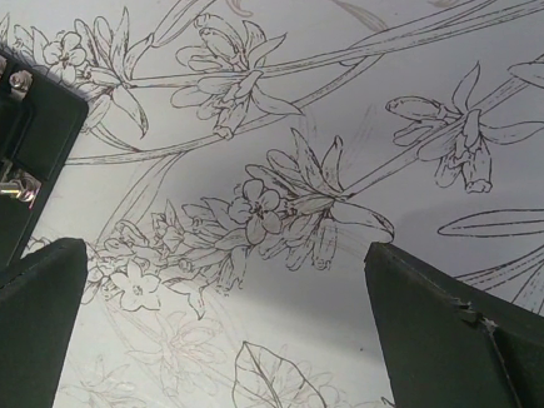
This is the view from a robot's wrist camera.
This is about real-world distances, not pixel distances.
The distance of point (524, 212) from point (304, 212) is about 67 millimetres.
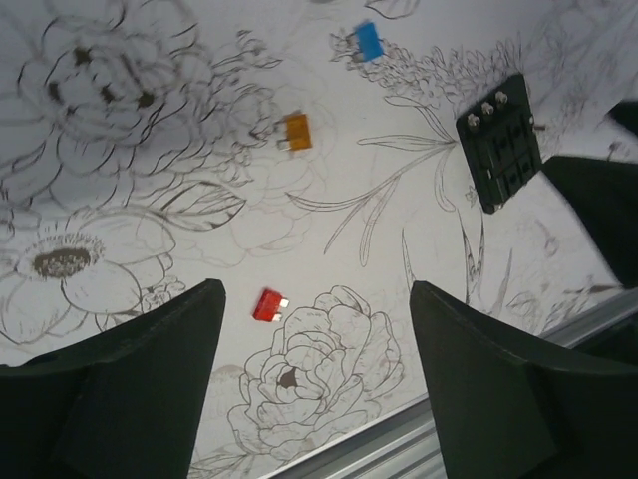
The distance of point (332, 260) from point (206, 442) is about 142 millimetres.
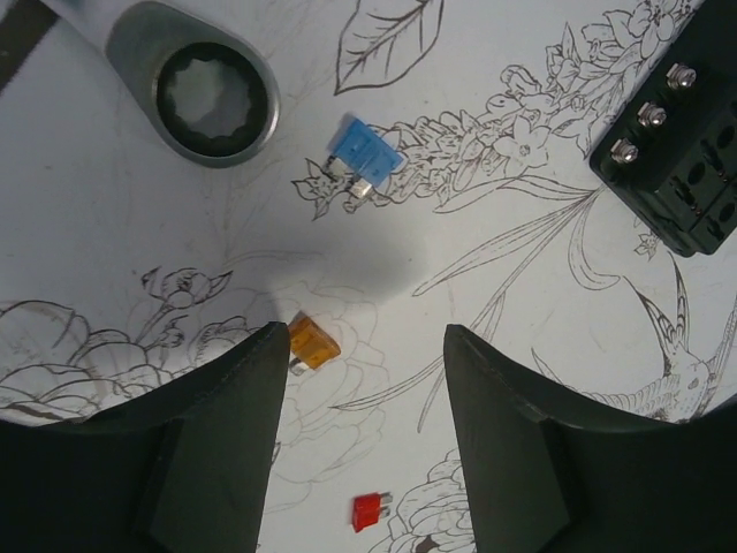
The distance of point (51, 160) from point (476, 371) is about 117 millimetres.
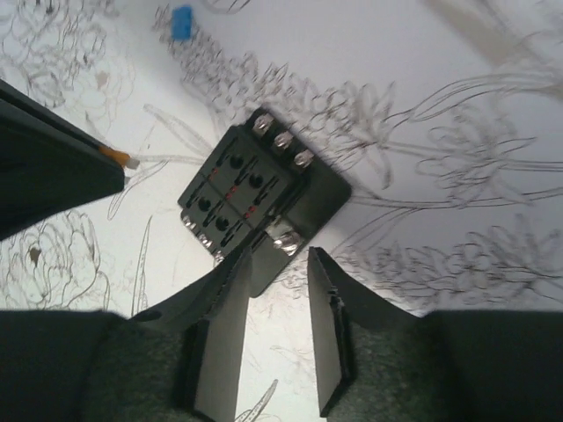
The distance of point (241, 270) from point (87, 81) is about 219 millimetres.
